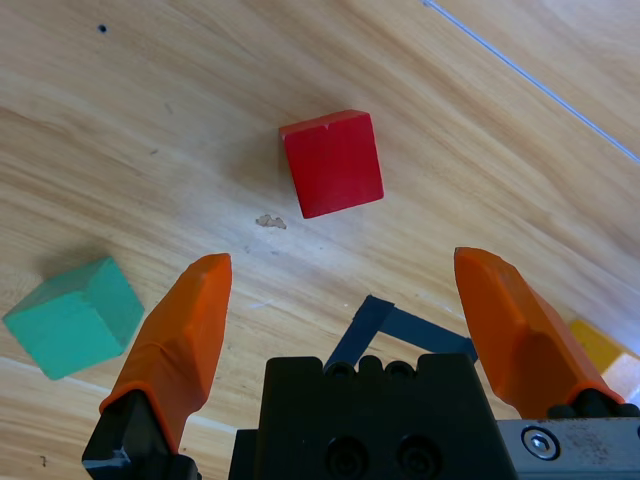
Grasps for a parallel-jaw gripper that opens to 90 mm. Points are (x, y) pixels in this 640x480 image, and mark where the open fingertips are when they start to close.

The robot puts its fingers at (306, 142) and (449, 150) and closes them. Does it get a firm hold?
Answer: No

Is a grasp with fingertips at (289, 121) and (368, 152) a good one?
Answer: No

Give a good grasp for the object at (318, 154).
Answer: [[267, 173], [382, 142]]

